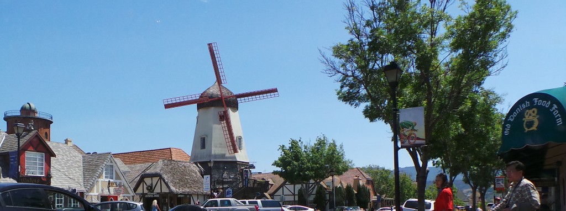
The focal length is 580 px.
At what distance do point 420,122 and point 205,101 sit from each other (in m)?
46.7

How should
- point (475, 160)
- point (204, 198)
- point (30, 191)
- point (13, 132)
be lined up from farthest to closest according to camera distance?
1. point (13, 132)
2. point (204, 198)
3. point (475, 160)
4. point (30, 191)

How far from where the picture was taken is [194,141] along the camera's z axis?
201 ft

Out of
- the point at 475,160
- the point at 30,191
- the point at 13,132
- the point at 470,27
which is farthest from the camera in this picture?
the point at 13,132

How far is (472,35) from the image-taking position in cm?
2050

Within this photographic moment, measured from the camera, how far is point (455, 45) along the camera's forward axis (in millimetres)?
20750

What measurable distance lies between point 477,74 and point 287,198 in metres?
50.9

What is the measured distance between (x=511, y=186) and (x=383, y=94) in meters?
15.5

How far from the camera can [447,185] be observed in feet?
33.9

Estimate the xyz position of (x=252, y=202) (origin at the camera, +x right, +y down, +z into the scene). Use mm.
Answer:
(-2131, 6776, 40344)

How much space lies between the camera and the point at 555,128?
11.4 meters

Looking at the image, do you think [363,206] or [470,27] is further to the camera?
[363,206]

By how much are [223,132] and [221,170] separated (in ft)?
13.2

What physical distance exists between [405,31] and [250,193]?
39.0 metres

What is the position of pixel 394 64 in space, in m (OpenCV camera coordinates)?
(2.76, -1.01, 14.41)

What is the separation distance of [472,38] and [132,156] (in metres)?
51.2

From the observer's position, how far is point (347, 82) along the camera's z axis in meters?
23.6

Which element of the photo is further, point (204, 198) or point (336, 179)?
point (336, 179)

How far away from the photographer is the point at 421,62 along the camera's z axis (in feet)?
68.4

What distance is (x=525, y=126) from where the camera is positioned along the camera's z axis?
12.3 m

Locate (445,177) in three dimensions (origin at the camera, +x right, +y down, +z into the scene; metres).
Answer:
(2.90, 1.27, 10.34)

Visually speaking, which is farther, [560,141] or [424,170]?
[424,170]

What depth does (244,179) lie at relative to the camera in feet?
187
